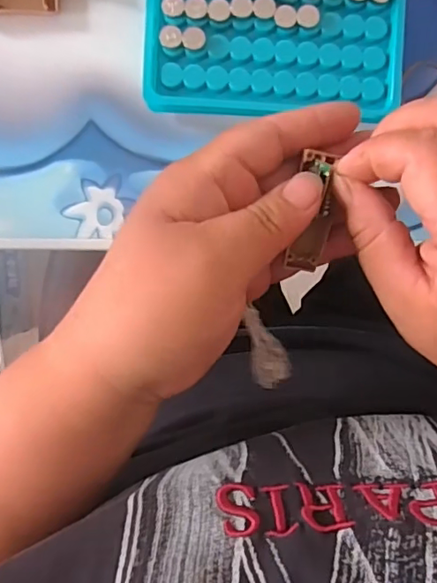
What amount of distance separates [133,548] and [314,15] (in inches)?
9.95

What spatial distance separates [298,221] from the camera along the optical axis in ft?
0.65

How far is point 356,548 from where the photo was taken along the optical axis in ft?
0.58

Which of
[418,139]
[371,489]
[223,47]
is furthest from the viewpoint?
[223,47]

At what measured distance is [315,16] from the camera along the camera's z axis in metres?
0.27

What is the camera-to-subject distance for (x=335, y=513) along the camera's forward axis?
18.9 centimetres

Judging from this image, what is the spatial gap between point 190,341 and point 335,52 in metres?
0.18

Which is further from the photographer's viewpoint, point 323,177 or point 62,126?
point 62,126

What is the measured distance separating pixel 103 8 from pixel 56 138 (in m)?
0.07

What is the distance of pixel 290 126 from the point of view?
208mm

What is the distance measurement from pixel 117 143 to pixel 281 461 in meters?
0.18

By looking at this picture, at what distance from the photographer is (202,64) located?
275 mm

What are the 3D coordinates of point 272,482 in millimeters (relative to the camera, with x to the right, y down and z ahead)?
(20, 71, 202)

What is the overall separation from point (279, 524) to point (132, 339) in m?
0.08

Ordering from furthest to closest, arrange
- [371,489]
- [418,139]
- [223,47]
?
[223,47] > [371,489] > [418,139]

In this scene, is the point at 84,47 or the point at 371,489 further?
the point at 84,47

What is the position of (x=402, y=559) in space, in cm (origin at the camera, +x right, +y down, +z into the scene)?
(5.9, 8.6, 17.1)

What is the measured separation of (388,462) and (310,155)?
127 mm

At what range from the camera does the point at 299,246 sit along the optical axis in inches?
8.99

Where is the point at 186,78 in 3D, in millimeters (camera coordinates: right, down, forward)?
(-16, -110, 275)

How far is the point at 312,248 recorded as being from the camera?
0.750 feet

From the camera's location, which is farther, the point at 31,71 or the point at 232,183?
the point at 31,71

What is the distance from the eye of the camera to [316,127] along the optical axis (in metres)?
0.21
